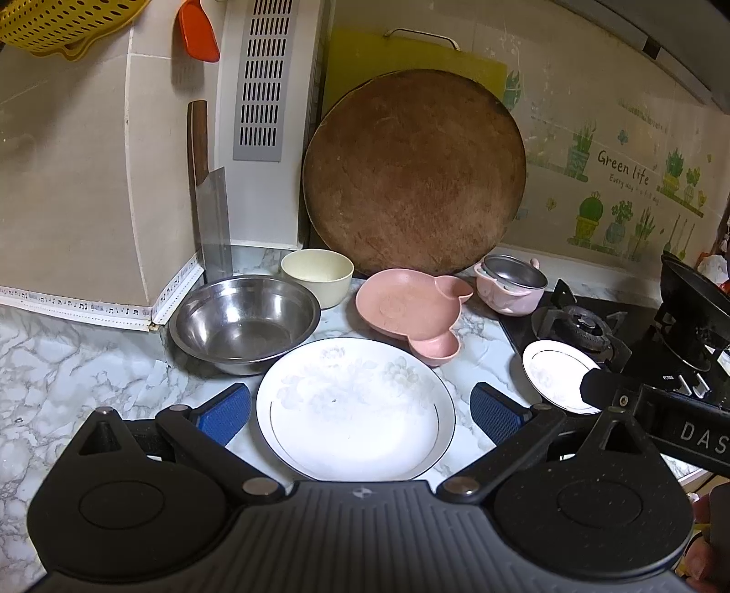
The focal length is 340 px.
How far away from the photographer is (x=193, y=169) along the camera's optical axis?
40.7 centimetres

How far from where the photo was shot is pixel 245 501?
0.056 m

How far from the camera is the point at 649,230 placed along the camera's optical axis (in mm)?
707

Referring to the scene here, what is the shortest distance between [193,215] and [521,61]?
27.28 inches

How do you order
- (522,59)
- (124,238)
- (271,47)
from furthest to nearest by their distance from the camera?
(522,59) → (271,47) → (124,238)

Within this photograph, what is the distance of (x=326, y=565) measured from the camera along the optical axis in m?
0.040

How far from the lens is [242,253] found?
58.4cm

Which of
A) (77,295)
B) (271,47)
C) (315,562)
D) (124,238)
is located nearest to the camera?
(315,562)

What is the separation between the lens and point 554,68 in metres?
0.516

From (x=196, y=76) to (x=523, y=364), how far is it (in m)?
0.611

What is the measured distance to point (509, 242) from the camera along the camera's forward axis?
745mm

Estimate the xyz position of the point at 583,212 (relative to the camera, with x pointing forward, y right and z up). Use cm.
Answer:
(69.6, 55.3, 22.4)

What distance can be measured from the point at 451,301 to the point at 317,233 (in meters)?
0.263

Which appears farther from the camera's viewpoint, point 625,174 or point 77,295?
point 625,174

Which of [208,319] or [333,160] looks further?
[333,160]

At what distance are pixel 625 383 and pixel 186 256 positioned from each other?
52.0cm

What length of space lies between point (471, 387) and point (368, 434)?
0.166 metres

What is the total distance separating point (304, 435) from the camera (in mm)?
337

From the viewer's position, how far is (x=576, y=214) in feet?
2.299

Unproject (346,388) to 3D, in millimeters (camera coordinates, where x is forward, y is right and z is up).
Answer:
(400, -17, -103)

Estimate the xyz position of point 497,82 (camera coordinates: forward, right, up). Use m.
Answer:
(0.513, 0.261, 0.419)

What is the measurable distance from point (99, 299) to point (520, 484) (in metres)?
0.481

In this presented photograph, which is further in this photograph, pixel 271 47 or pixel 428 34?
pixel 428 34
